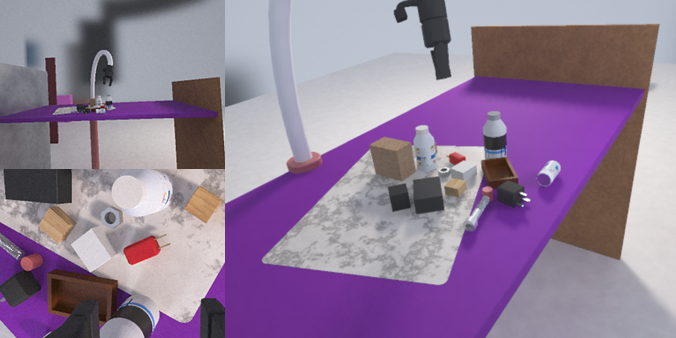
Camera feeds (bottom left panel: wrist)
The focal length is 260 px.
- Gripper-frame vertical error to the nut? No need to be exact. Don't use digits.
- Up: four centimetres.
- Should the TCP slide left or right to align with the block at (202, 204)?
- Right.
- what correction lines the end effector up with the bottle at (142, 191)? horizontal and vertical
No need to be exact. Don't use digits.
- Left: one centimetre, up: eight centimetres.
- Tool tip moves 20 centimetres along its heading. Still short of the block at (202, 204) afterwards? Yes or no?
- No.
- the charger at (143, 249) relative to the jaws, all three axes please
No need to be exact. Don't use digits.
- Left: one centimetre, up: zero centimetres, forward: nineteen centimetres.
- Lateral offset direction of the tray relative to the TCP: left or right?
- Left.
